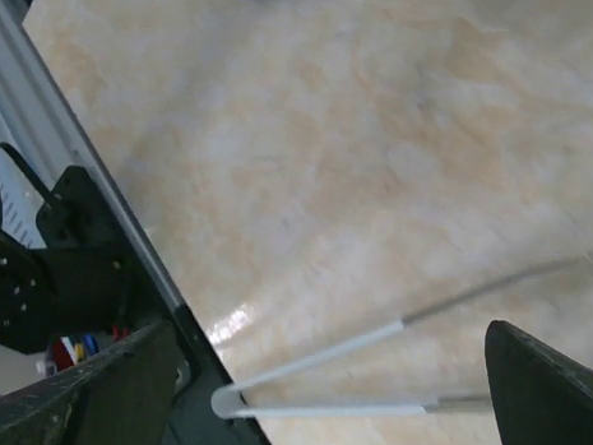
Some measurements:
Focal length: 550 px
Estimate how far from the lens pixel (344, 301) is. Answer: 31.5 centimeters
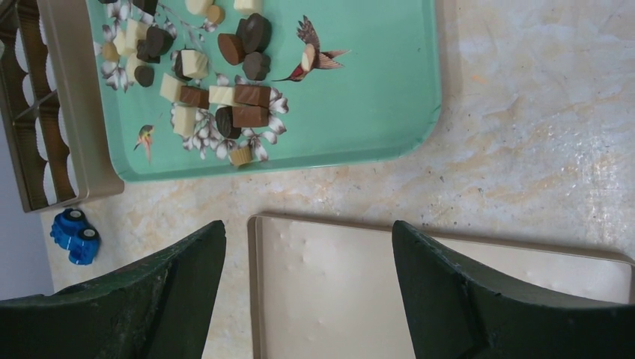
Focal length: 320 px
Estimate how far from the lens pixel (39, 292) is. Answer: 66.8 centimeters
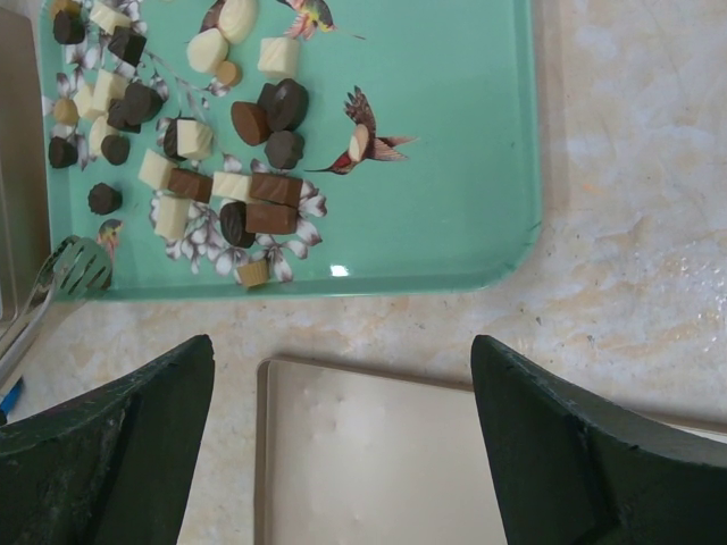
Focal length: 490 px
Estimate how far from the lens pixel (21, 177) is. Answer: 46.5 centimeters
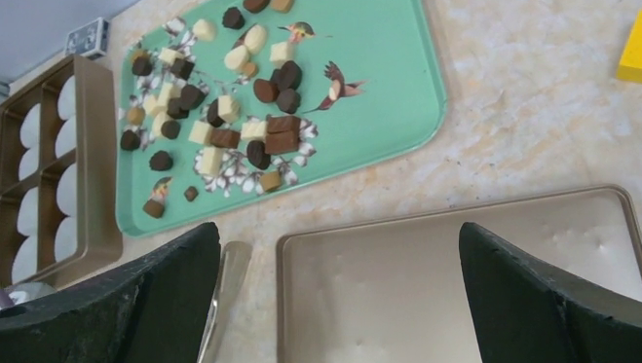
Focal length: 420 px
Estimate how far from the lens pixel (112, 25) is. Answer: 72.7 centimeters
